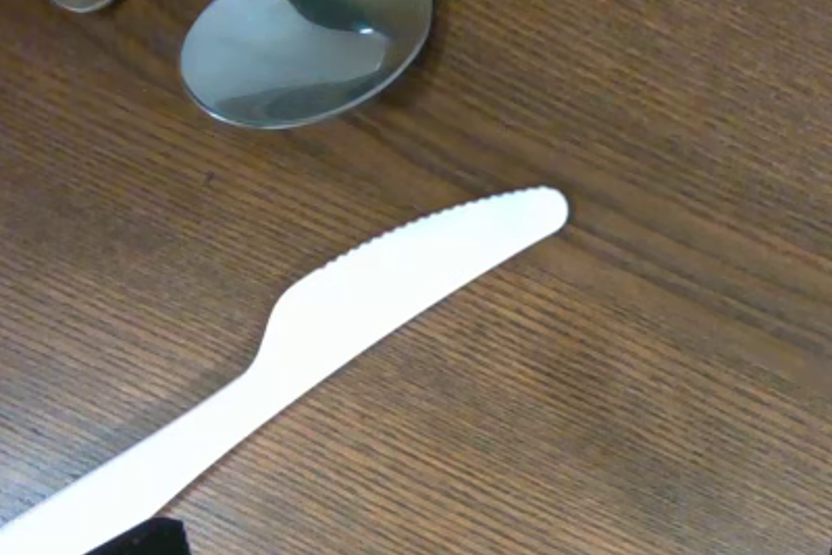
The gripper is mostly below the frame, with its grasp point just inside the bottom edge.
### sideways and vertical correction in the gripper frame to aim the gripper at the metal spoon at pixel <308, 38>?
Left: 1.9 inches; up: 2.4 inches.

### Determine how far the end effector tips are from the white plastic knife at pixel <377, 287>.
3.3 inches.

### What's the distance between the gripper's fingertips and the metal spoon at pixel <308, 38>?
5.1 inches.

